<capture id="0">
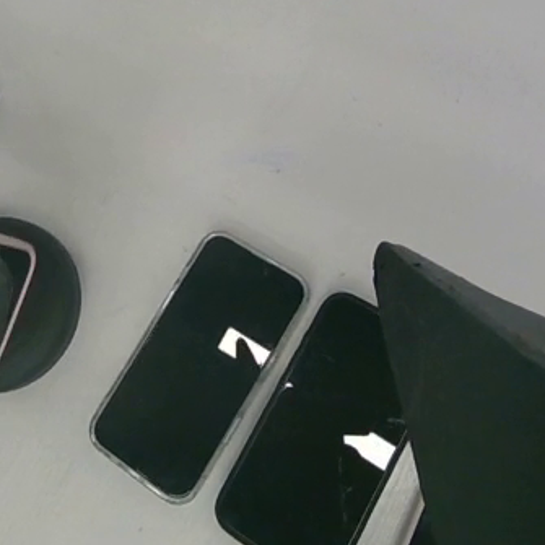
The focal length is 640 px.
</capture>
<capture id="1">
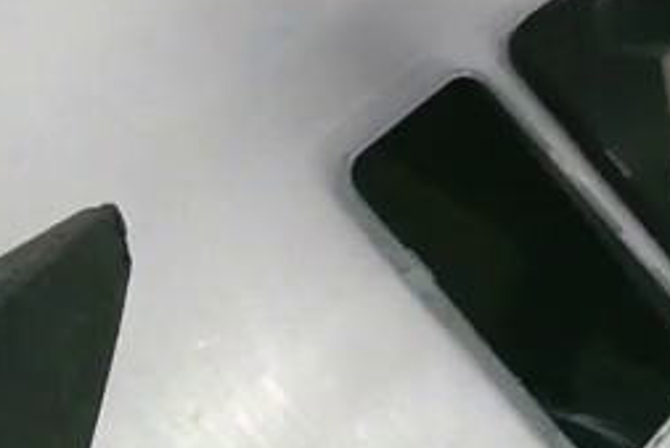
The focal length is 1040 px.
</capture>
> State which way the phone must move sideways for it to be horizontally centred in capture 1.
left
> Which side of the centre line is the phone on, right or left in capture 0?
left
